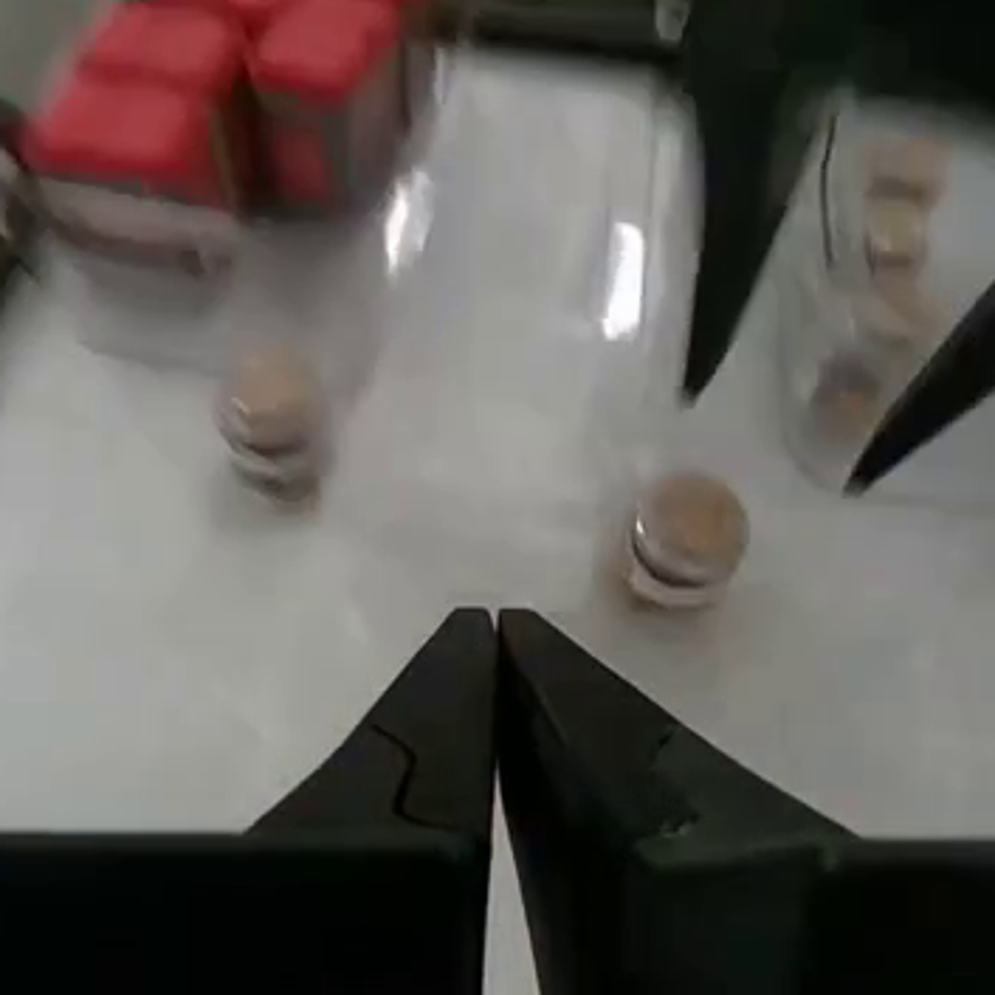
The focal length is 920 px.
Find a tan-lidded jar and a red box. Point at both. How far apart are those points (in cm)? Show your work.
Tan-lidded jar: pixel (689, 525), depth ≈ 31.5 cm
Red box: pixel (328, 52), depth ≈ 38.3 cm
Gap in the image plane ≈ 23.7 cm
Depth gap = 38.3 - 31.5 = 6.8 cm
Straight-line distance = sqrt(gap in the image plane^2 + depth gap^2) = sqrt(23.7^2 + 6.8^2) = 24.7 cm
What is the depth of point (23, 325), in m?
0.41
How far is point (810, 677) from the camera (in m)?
0.34
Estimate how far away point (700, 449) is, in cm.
38.3
